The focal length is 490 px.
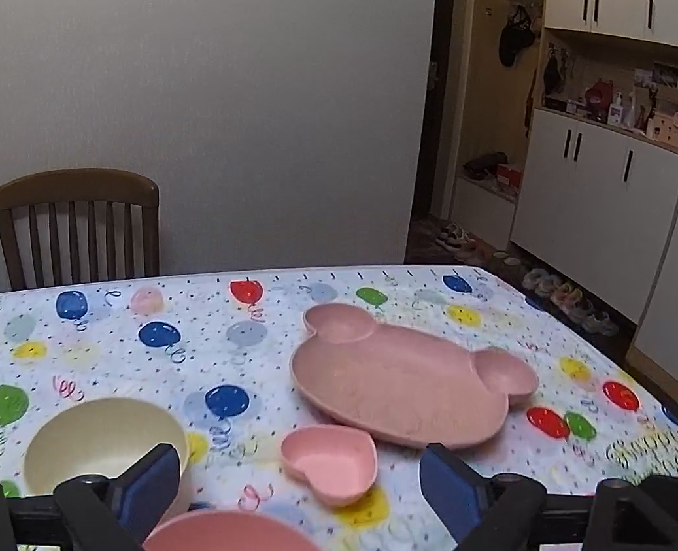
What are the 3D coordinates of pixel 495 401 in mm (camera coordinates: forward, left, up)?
(418, -143, -111)

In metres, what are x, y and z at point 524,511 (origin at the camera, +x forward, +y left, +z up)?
(0.081, -0.037, -0.044)

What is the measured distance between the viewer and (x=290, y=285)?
2.019 feet

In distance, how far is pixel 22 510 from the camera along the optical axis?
74mm

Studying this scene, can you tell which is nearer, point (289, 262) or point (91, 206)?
point (91, 206)

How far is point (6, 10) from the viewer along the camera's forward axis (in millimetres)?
833

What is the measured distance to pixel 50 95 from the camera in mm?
972

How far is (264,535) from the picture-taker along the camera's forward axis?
23.8 cm

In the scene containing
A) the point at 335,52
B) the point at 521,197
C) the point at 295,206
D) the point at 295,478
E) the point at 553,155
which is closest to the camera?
the point at 295,478

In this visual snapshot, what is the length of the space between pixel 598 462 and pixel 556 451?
45 mm

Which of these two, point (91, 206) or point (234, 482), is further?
point (91, 206)

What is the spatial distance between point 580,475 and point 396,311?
11.68 inches

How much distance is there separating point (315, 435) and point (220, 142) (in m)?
0.995

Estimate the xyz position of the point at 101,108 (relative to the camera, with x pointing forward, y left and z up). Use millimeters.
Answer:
(1040, 562, 423)

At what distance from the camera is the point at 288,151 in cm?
127.2

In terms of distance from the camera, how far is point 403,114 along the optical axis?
1.350 meters

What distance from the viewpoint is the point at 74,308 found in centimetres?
50.7

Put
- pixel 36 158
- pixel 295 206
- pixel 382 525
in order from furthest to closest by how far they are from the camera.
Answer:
pixel 295 206
pixel 36 158
pixel 382 525

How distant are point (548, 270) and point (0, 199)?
2.567 metres

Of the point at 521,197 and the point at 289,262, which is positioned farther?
the point at 521,197

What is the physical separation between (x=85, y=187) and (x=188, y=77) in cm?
36.3

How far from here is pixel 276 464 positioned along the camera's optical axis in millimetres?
345

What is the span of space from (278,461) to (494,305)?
0.396 m
